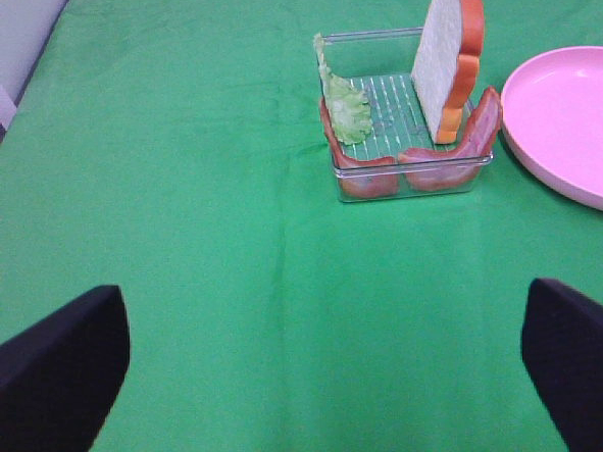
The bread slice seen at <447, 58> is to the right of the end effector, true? Yes
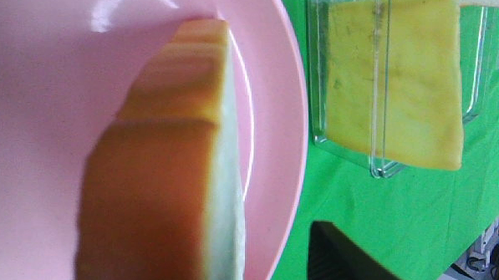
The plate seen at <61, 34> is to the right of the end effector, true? No
